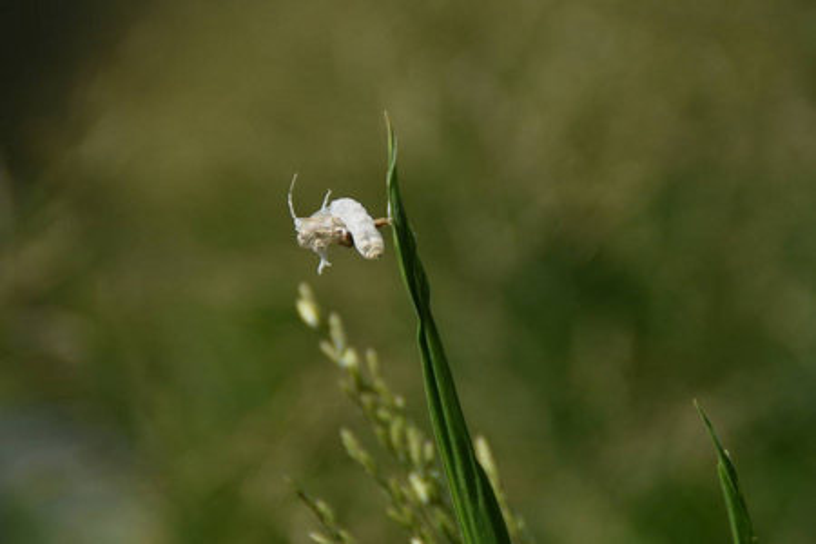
**Tell me the distance from the viewpoint to the insect exuvia. Tell me briefly.**
It's 275 millimetres away.

